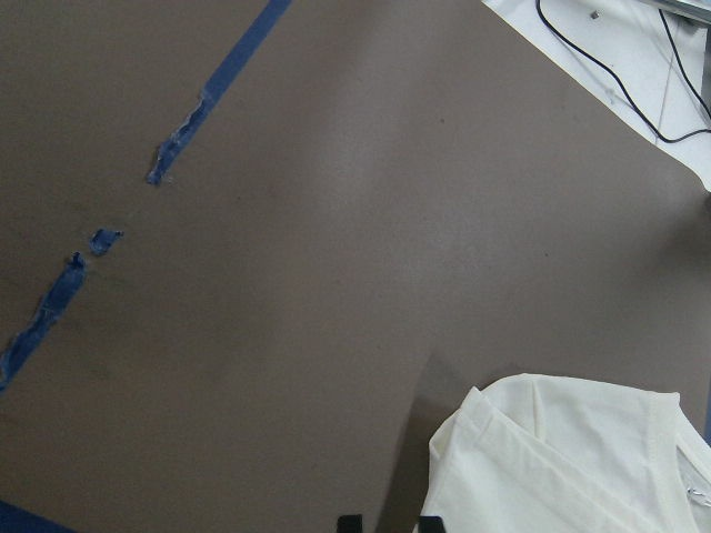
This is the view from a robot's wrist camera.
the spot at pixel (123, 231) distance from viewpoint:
23.2 cm
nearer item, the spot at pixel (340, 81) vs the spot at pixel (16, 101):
the spot at pixel (16, 101)
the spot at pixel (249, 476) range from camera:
22.8 cm
